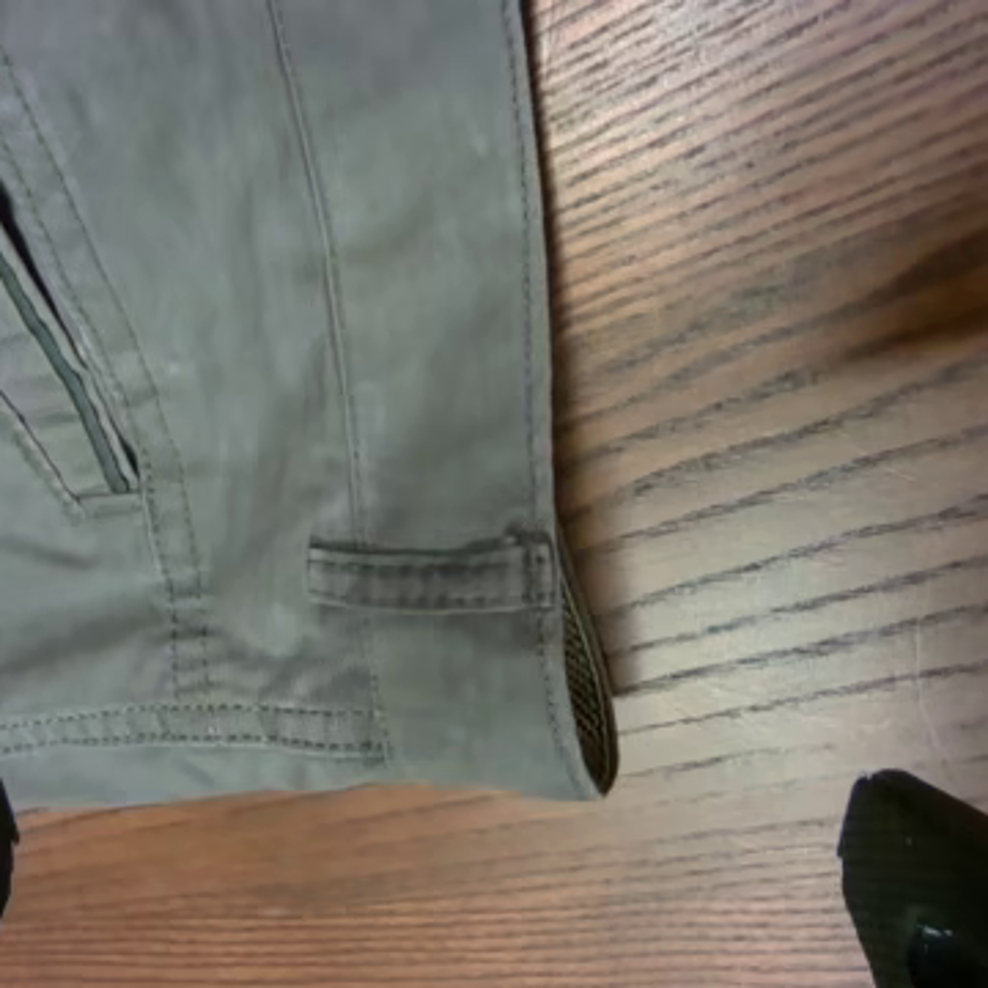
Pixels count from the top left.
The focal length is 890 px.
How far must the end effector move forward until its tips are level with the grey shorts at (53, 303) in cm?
Approximately 10.9 centimetres.
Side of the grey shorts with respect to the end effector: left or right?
For the grey shorts, it's left.
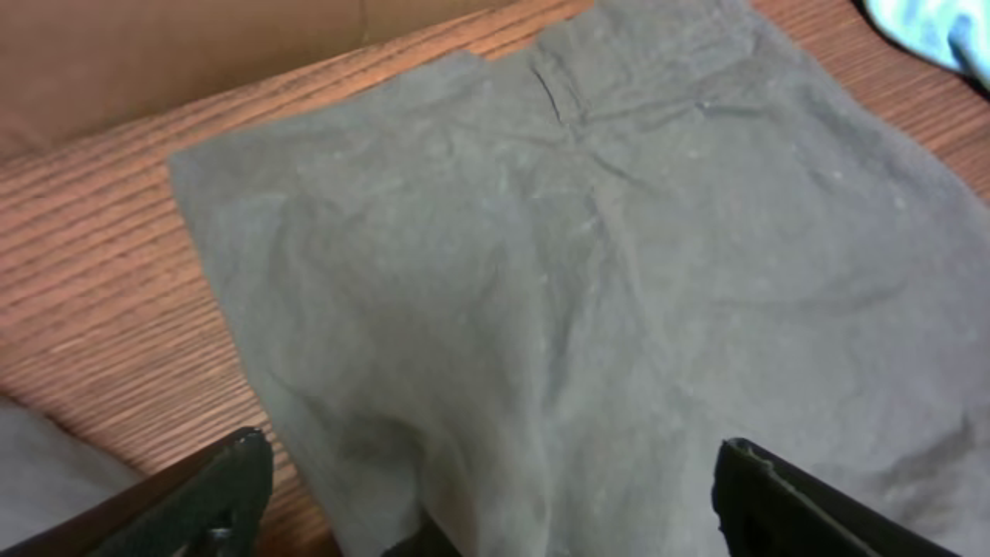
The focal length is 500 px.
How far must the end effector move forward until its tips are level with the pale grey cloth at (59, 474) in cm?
Approximately 4.7 centimetres.
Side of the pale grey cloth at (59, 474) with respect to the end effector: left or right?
For the pale grey cloth at (59, 474), it's left.
